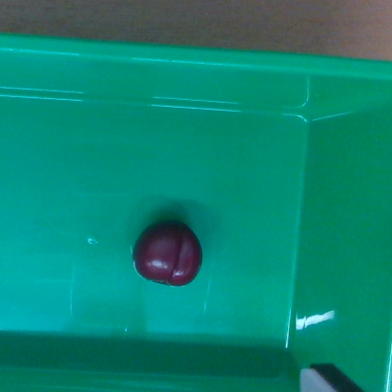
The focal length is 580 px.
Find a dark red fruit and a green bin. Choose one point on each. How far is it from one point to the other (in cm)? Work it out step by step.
Dark red fruit: at (168, 254), depth ≈ 44.7 cm
Green bin: at (92, 63), depth ≈ 35.4 cm
Gap in the image plane ≈ 14.1 cm
Depth gap = 44.7 - 35.4 = 9.3 cm
Distance = √(gap in the image plane² + depth gap²) = √(14.1² + 9.3²) = 16.9 cm
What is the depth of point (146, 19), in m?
0.467
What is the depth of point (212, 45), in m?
0.471
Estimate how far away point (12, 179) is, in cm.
47.7
